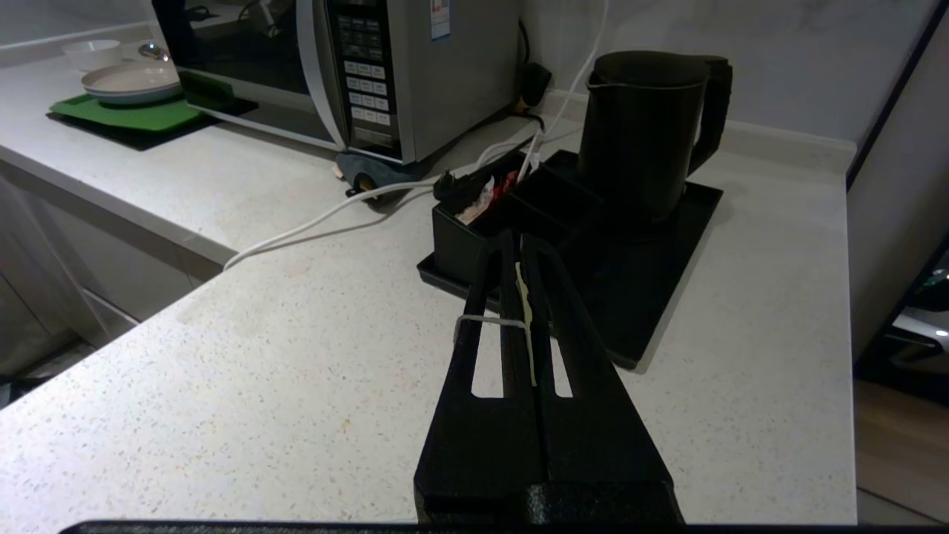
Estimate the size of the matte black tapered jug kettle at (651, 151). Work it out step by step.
Real size: about 18.7 cm
Edge pixels: (643, 226), (662, 52)
Apparent size = sqrt((662 - 643)^2 + (226 - 52)^2) = 175 px
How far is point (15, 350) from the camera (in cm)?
141.0
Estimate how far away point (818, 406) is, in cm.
39.5
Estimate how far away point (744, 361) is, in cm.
43.1
